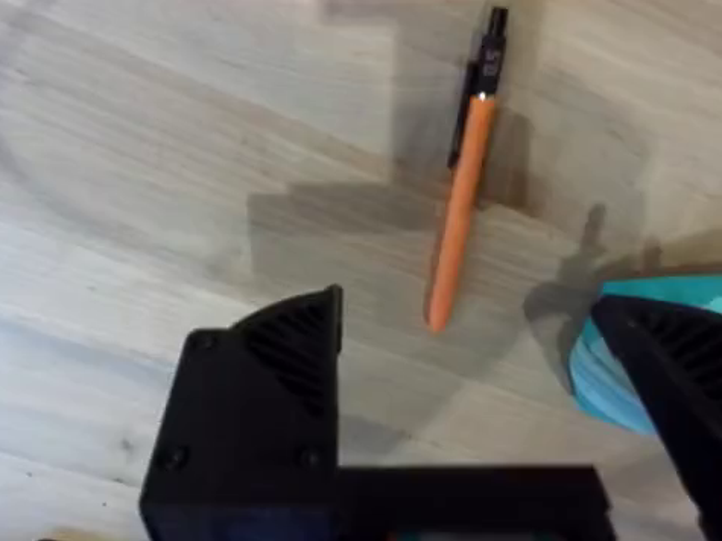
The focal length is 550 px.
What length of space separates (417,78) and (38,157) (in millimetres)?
167

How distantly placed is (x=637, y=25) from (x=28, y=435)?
35.1 cm

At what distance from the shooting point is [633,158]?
0.829 ft

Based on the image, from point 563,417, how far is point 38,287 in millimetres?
276

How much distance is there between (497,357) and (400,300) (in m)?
0.06

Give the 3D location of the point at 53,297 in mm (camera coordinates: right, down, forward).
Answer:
(-147, 13, 260)

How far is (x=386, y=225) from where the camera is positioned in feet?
0.84

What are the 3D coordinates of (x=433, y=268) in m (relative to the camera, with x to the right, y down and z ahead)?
(0.035, -0.001, 0.266)

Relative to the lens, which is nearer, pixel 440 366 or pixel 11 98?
pixel 11 98

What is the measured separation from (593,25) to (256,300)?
0.19 metres

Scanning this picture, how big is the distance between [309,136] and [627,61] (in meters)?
0.14

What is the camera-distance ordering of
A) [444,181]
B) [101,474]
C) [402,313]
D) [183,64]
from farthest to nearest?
[101,474] → [402,313] → [444,181] → [183,64]

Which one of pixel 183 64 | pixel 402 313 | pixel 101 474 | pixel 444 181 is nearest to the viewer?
pixel 183 64

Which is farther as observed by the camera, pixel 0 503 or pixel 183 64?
pixel 0 503

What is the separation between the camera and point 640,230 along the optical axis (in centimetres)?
26.6

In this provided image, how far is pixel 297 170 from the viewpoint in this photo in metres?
0.24

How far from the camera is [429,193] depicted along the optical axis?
25.3 cm

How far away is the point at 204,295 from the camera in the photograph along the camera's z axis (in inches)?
10.42

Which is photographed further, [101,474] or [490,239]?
[101,474]

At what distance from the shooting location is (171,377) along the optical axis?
280 millimetres

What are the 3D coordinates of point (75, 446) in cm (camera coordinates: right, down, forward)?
(-15.4, 9.5, 29.3)

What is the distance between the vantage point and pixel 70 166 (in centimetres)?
23.9

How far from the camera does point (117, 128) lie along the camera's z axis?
0.23 meters
